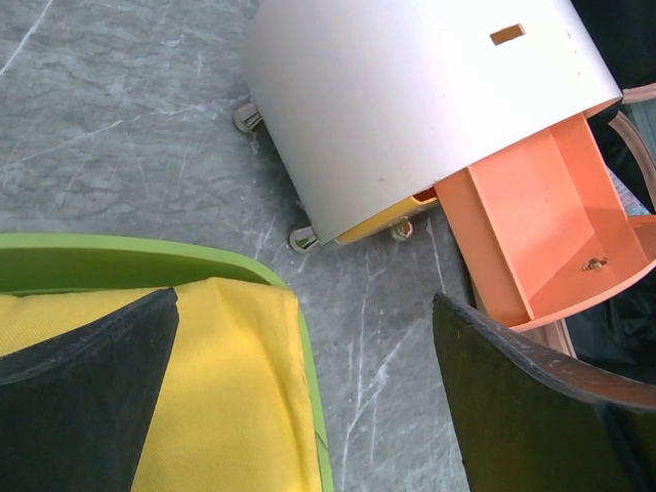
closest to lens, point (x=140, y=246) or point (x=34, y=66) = point (x=140, y=246)
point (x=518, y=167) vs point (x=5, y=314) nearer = point (x=5, y=314)
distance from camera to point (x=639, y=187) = 717 millimeters
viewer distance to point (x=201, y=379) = 258 millimeters
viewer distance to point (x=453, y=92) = 244 millimeters
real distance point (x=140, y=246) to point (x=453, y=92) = 199 millimeters
